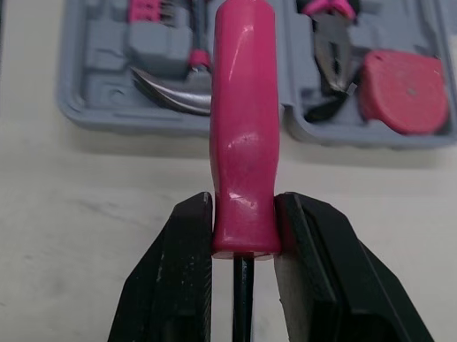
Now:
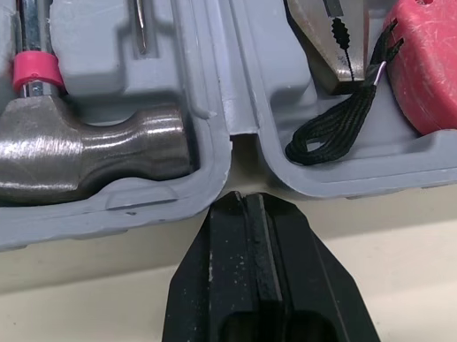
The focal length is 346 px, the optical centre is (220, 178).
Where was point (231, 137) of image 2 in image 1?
[282, 104]
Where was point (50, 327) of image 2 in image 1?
[190, 174]
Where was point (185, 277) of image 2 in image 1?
on the gripper
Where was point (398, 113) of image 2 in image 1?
[357, 110]
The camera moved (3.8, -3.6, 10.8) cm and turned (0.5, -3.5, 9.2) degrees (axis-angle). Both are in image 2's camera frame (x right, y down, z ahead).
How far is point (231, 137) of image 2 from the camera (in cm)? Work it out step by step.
Same point in image 1: (282, 104)
Lens distortion: small
Corrected for the turn = (282, 104) rotated by (-0.5, 3.5, -9.2) degrees = (291, 96)
Disparity in x = 291 − 231 = 60 px
Pixels from centre = 291 − 220 = 71 px
Depth = (focal length × move right − pixels from centre × move ahead) / disparity = (346 × 3.8 − 71 × 10.8) / 60 = (1314.8 − 766.8) / 60 = 548 / 60 = 9.1 cm
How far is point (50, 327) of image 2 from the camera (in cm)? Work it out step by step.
Same point in image 1: (190, 174)
Lens distortion: small
Corrected for the turn = (190, 174) rotated by (-0.5, 3.5, -9.2) degrees = (211, 180)
Disparity in x = 211 − 50 = 161 px
Pixels from centre = 211 − 220 = -9 px
Depth = (focal length × move right − pixels from centre × move ahead) / disparity = (346 × 3.8 − (-9) × 10.8) / 161 = (1314.8 − (-97.2)) / 161 = 1412 / 161 = 8.8 cm
